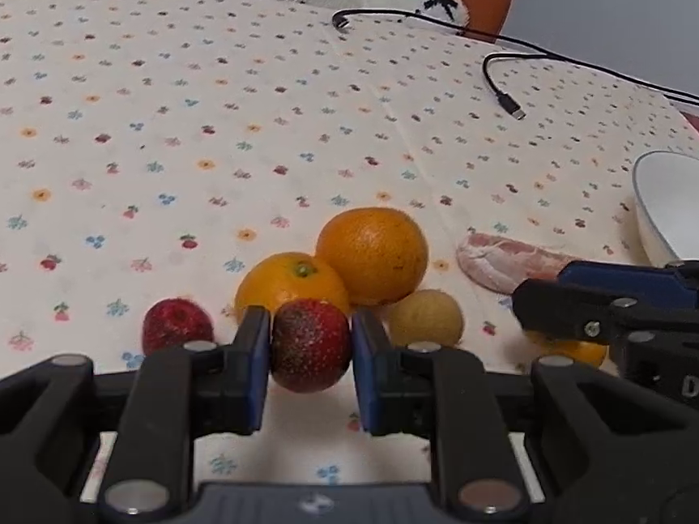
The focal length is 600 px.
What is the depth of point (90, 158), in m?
0.267
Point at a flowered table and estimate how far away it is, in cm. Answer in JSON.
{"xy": [61, 139], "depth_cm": 27.2}
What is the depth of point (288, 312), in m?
0.146
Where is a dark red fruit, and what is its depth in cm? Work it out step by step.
Location: (310, 346)
Endpoints: (311, 299), (311, 393)
Size in the image = 393 − 299 = 94 px
Real size ≈ 2.4 cm
Depth = focal length × real size ÷ size in the image = 600 × 2.4 ÷ 94 = 15.3 cm
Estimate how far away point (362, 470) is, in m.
0.176
